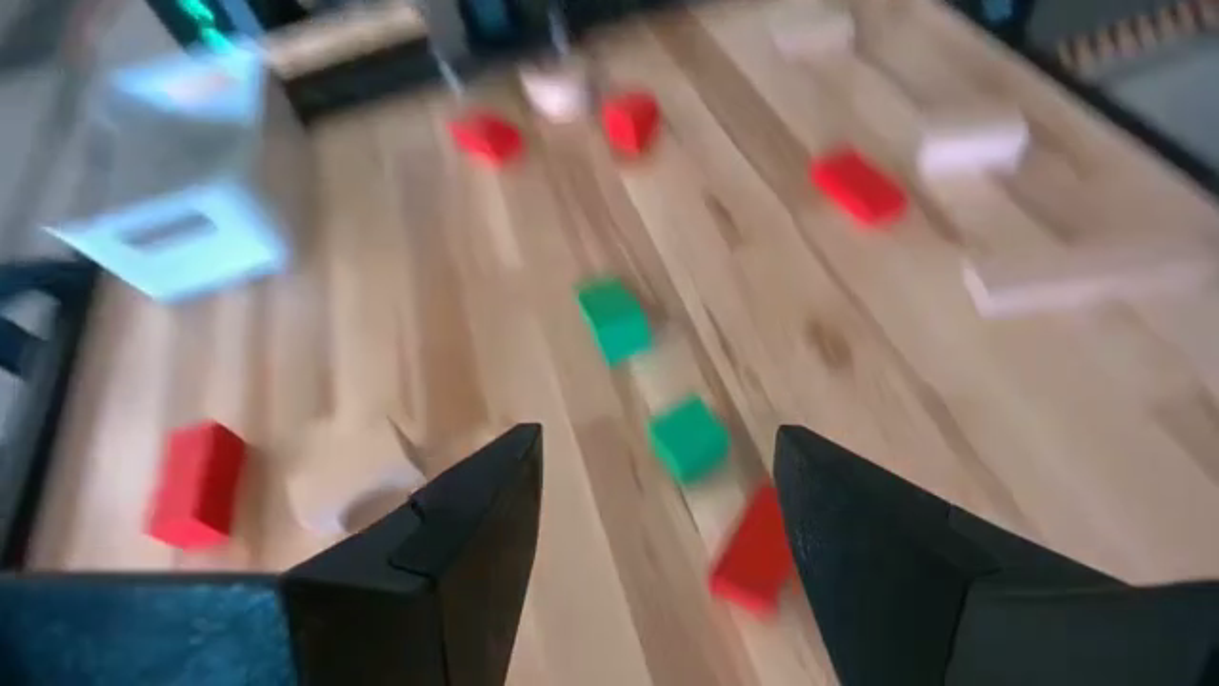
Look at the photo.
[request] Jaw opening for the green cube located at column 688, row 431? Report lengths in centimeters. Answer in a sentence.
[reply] The width across the green cube located at column 688, row 431 works out to 3.5 centimeters.
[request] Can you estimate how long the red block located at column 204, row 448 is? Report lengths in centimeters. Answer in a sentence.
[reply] At its longest, the red block located at column 204, row 448 measures roughly 6.7 centimeters.
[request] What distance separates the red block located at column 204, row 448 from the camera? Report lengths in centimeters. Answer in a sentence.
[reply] The camera is separated from the red block located at column 204, row 448 by 34.2 centimeters.
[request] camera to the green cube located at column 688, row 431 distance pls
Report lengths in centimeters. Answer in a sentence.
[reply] The scene depth at the green cube located at column 688, row 431 is 30.3 centimeters.
